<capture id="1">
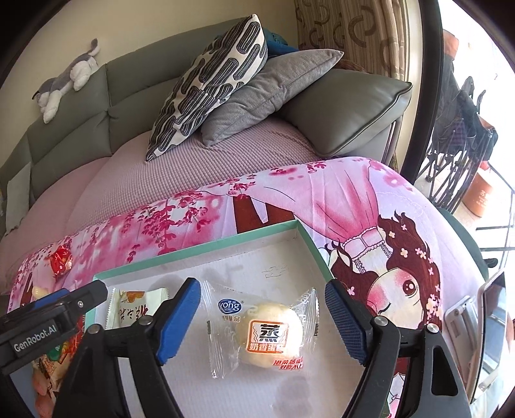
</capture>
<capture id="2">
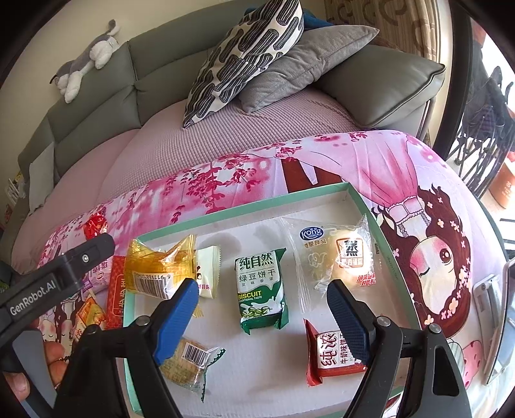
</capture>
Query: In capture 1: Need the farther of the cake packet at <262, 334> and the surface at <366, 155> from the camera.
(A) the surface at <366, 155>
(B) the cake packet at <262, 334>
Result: (A)
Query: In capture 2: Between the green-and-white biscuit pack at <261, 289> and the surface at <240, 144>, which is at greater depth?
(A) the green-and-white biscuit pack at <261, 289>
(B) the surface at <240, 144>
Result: (B)
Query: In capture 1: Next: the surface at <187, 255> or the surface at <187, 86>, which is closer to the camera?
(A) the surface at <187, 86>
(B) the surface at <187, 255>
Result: (B)
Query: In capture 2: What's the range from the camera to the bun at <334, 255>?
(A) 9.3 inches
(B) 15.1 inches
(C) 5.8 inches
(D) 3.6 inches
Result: (C)
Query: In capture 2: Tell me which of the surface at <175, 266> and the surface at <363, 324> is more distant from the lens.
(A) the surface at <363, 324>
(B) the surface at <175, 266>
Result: (B)
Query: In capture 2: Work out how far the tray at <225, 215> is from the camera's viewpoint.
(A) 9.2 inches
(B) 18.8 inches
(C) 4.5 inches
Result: (A)
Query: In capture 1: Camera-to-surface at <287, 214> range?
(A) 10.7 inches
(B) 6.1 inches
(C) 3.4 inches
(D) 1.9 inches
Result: (A)
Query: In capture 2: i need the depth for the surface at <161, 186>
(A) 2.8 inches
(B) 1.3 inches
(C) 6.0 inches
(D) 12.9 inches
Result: (D)
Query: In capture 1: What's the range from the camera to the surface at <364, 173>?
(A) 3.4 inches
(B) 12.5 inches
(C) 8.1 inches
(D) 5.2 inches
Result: (B)
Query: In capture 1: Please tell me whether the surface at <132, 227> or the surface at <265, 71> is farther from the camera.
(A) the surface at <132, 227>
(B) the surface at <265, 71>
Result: (B)
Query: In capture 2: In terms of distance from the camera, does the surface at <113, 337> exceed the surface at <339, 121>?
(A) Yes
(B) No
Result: (B)
